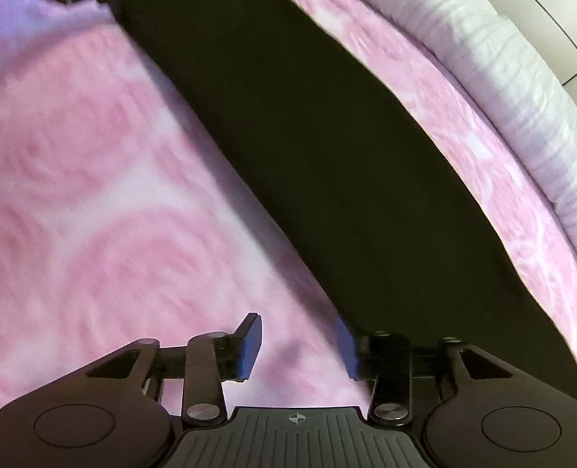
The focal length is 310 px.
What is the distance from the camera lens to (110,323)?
0.151 metres

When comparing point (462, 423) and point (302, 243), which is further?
point (302, 243)

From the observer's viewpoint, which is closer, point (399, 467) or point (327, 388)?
point (399, 467)

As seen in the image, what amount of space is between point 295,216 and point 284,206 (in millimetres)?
10

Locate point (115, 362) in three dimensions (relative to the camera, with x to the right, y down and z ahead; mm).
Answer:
(-47, 35, 72)

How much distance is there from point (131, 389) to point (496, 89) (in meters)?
0.466

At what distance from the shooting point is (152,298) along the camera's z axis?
0.164 metres

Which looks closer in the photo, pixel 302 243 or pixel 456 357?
pixel 456 357

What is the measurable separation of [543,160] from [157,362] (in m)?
0.479

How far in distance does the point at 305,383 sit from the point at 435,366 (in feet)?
0.367

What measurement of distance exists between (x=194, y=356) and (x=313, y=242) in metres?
0.137

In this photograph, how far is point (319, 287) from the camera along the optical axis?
19.9 centimetres

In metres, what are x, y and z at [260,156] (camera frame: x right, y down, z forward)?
(-0.019, -0.053, 0.213)

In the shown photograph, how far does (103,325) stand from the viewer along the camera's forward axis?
5.86 inches

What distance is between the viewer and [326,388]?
176mm

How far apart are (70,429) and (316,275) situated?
0.172 m

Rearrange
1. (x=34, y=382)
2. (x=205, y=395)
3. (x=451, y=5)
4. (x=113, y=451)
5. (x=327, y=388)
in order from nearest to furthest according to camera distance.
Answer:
(x=113, y=451), (x=205, y=395), (x=34, y=382), (x=327, y=388), (x=451, y=5)

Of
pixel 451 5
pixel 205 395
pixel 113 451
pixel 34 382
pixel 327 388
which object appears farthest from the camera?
pixel 451 5

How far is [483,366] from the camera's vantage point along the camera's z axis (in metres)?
0.070

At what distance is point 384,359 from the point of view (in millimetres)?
79

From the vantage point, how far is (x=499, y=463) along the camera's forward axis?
0.110ft

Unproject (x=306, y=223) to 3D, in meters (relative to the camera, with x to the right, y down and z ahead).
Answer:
(0.012, -0.007, 0.207)

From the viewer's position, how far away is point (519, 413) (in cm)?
4.4
